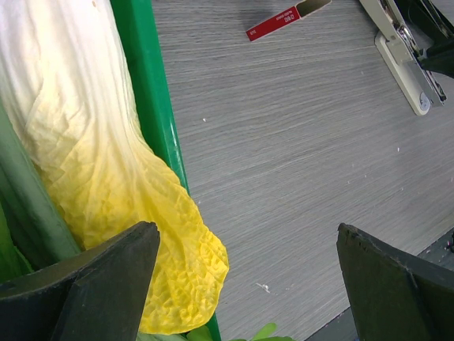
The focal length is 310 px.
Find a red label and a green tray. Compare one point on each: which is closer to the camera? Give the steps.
Red label: pixel (290, 15), depth ~ 23.7 cm
Green tray: pixel (134, 15), depth ~ 17.6 cm
Depths: 17.6 < 23.7
Closer to the camera: green tray
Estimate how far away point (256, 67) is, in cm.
29.7
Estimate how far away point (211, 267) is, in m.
0.177
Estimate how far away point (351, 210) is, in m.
0.404
